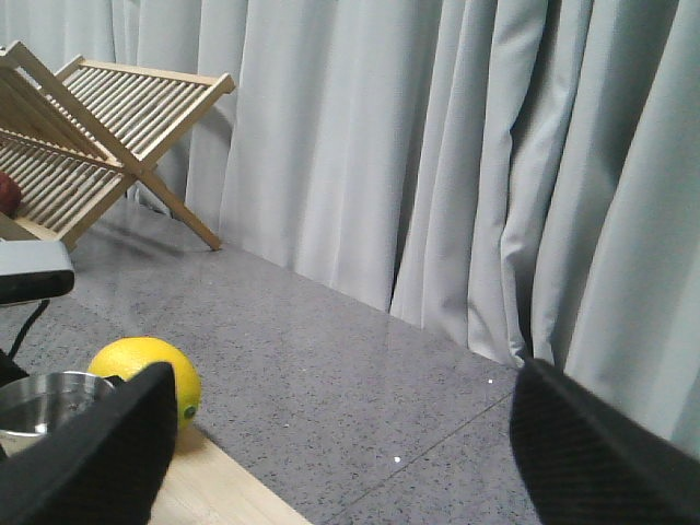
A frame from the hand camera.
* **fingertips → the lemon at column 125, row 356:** 291 millimetres
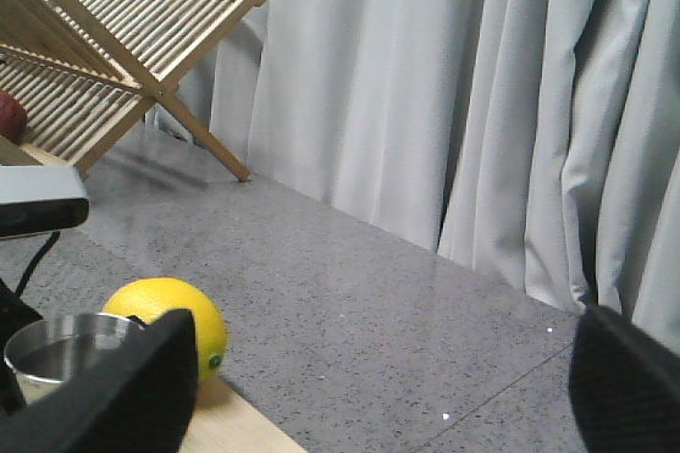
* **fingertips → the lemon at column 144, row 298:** 290 millimetres
